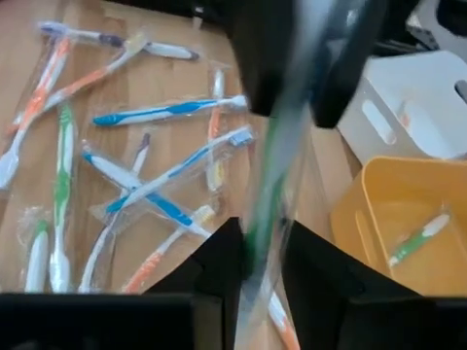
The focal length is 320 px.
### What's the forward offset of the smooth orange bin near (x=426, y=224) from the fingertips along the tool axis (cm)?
23.0 cm.

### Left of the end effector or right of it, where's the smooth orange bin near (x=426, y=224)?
Right.

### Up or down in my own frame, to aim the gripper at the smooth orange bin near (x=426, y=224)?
Down.

